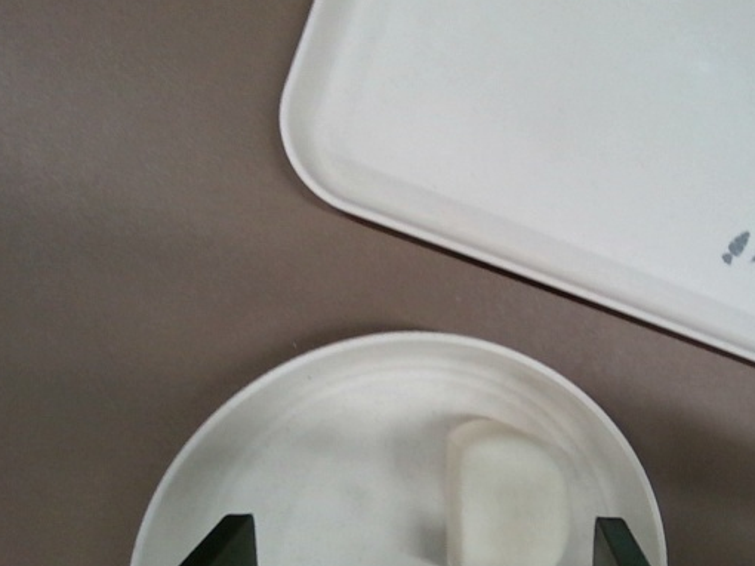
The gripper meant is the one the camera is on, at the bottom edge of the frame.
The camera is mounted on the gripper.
Is 8 centimetres more than the distance from the fingertips to the bun located at [499, 513]? Yes or no?

Yes

